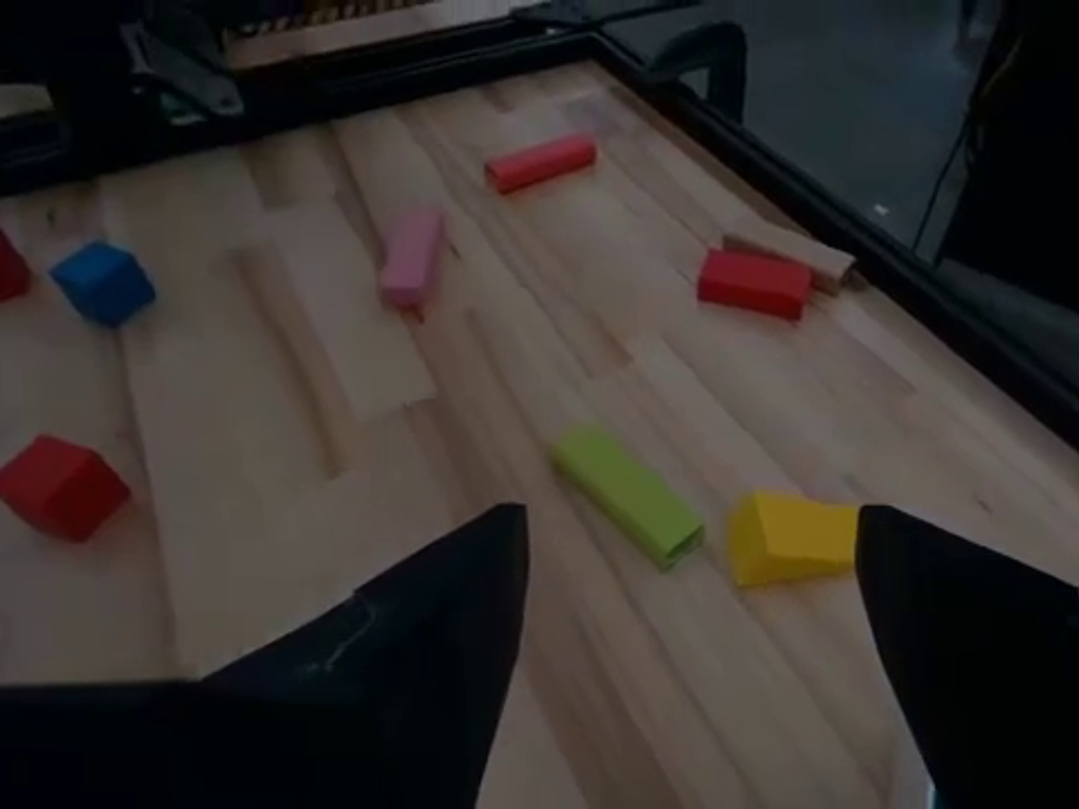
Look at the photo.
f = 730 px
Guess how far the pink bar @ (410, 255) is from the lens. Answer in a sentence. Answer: It's roughly 42.1 cm from the lens.
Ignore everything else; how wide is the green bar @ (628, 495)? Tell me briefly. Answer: Just about 2.7 cm.
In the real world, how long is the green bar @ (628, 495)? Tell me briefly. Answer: Estimated 7.7 cm.
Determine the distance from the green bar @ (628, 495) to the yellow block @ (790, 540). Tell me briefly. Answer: Close to 6.9 cm.
